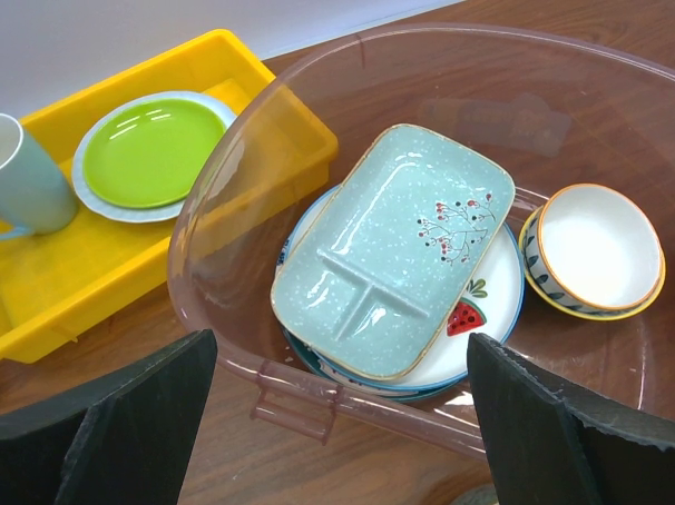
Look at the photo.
Operator: Would someone who claims the white plate seen at (107, 210) lies right of the image centre be mistaken? Answer in JSON.
Robot: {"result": "yes"}
Operator: If the photo were rotated 180 degrees, which side would the pale mug end up on, left or right? Answer in JSON.
Robot: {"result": "right"}
